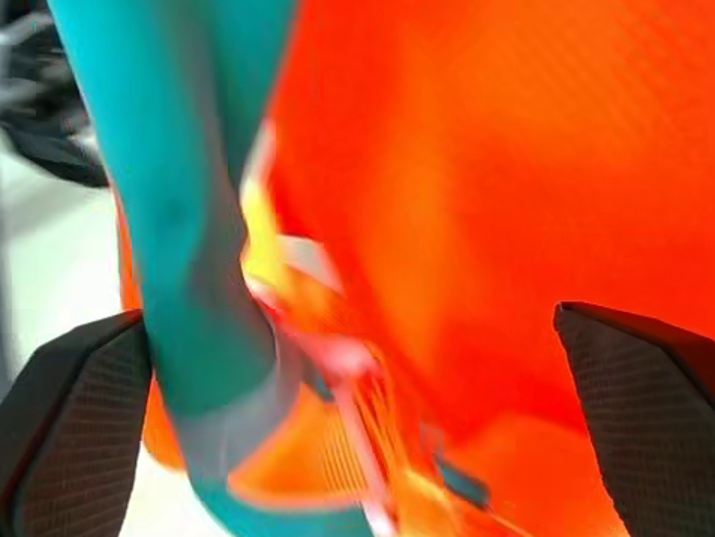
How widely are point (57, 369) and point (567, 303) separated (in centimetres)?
8.6

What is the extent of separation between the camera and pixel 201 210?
8.5cm

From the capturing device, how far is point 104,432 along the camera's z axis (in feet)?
0.245

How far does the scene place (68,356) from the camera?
72mm

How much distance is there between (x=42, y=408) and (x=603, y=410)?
0.263ft

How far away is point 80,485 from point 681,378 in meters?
0.073

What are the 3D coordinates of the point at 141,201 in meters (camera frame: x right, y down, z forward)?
(-0.030, -0.009, 0.081)

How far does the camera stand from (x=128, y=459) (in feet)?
0.270

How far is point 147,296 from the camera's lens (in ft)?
0.289

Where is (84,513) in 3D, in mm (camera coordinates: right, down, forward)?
(-33, 29, 68)

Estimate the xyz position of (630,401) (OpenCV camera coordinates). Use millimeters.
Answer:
(39, 19, 86)

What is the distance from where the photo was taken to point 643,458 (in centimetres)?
8.2

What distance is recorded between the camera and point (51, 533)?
0.060 m

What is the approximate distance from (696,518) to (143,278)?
0.079m

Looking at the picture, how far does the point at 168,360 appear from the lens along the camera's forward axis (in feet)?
0.303

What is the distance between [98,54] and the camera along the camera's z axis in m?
0.074

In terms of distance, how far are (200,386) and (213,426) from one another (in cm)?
1.1
